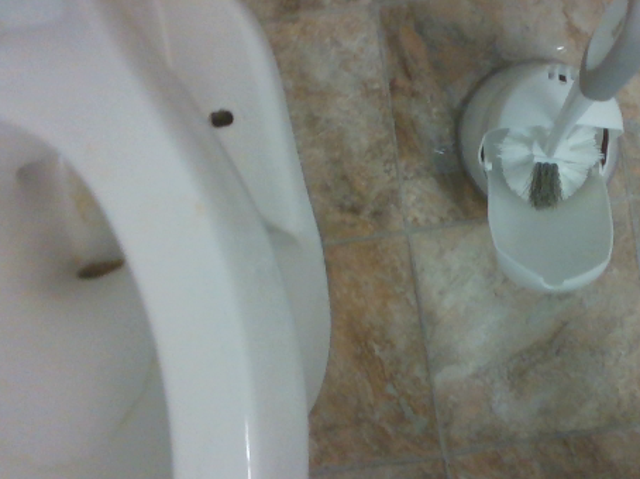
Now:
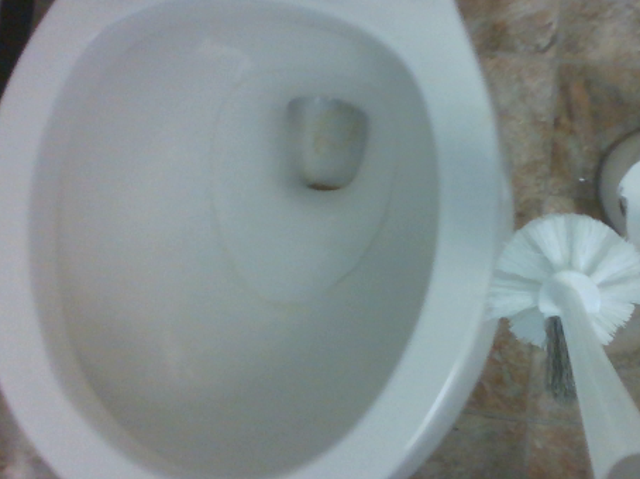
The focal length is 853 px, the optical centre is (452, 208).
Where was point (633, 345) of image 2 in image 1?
[545, 334]
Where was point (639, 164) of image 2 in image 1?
[489, 134]
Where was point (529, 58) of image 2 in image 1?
[341, 11]
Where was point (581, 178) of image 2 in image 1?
[438, 149]
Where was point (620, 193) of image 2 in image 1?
[483, 165]
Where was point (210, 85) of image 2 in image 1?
out of view
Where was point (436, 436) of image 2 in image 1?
out of view
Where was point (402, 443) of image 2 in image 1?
out of view
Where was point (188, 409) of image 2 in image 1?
out of view
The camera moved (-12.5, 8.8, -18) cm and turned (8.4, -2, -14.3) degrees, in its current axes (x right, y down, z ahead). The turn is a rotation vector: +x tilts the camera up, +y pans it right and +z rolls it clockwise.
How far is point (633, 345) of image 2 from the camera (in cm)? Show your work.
Same point in image 1: (545, 334)
Lens distortion: small
Without the rotation = (545, 334) rotated by (-8.4, 2, 14.3) degrees = (527, 489)
Parallax in y = 489 − 345 = 144 px
Pixels from centre = 489 − 208 = 281 px
Depth = (focal length × move down − pixels from centre × move ahead) ÷ parallax = (853 × 8.8 − 281 × (-18)) ÷ 144 = (7506.4 − (-5058)) ÷ 144 = 12564.4 ÷ 144 = 87.3 cm
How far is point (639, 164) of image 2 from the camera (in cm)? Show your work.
Same point in image 1: (489, 134)
Lens distortion: small
Without the rotation = (489, 134) rotated by (-8.4, 2, 14.3) degrees = (520, 273)
Parallax in x = 520 − 639 = -119 px
Pixels from centre = 520 − 452 = 68 px
Depth = (focal length × move right − pixels from centre × move ahead) ÷ parallax = (853 × (-12.5) − 68 × (-18)) ÷ (-119) = (-10662.5 − (-1224)) ÷ (-119) = -9438.5 ÷ (-119) = 79.3 cm
